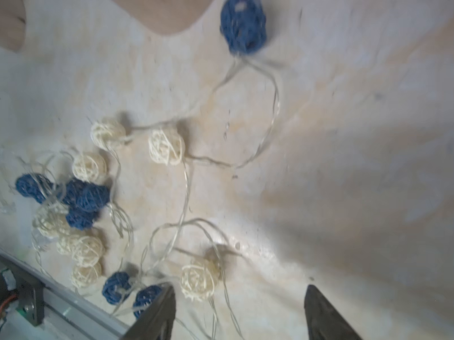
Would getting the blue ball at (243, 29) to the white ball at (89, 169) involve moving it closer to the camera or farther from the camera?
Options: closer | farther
farther
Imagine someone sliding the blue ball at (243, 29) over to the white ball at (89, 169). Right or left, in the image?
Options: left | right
left
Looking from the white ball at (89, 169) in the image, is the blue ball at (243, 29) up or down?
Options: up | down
up
